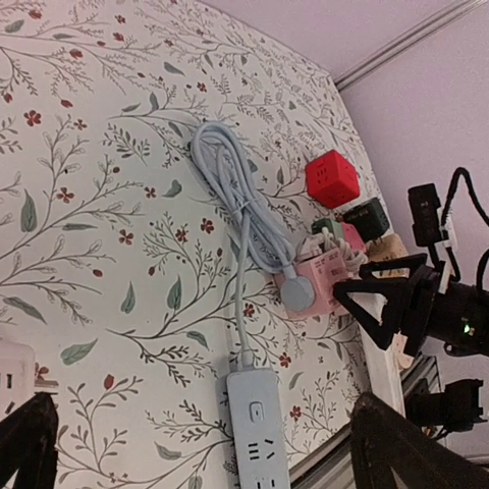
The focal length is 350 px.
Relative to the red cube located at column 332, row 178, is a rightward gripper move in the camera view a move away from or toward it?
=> toward
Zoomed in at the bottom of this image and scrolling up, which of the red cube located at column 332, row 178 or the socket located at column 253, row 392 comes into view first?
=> the socket
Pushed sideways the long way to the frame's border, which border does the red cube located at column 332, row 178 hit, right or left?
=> left
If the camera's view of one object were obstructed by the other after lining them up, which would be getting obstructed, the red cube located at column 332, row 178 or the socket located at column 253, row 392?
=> the red cube
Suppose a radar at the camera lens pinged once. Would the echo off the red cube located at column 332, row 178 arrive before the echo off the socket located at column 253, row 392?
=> no
